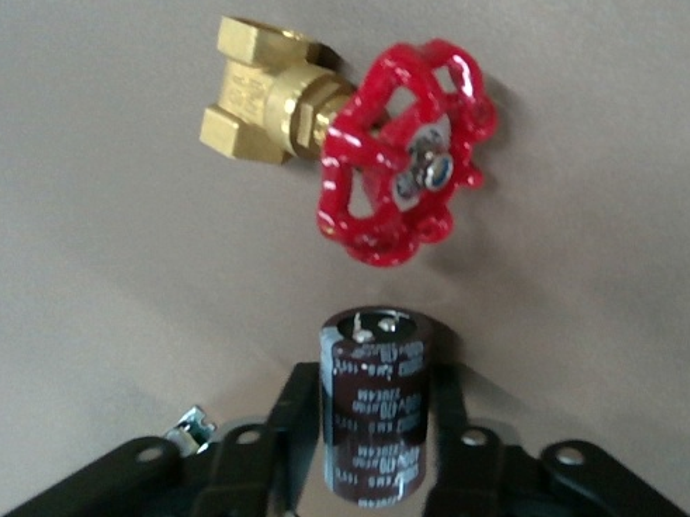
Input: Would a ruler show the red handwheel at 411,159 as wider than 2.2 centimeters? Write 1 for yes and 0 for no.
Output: 1
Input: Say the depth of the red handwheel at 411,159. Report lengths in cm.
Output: 11.3 centimeters or so.
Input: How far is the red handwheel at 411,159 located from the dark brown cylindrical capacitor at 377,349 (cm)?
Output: It's about 5.0 centimeters.
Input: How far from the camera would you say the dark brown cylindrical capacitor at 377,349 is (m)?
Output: The dark brown cylindrical capacitor at 377,349 sits about 0.134 meters away.
